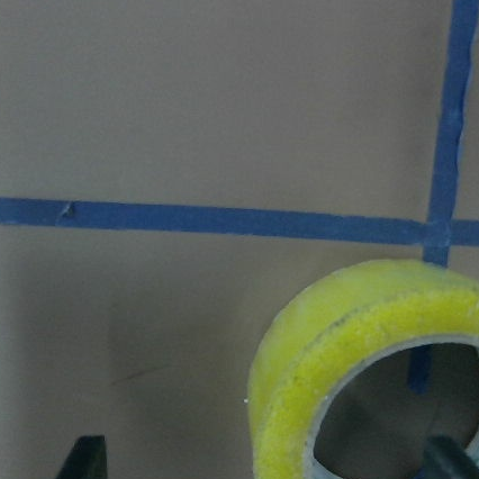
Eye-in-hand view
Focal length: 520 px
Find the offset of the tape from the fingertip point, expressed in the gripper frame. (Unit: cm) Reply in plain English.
To get to the tape: 3 cm right, 5 cm up and 2 cm back.
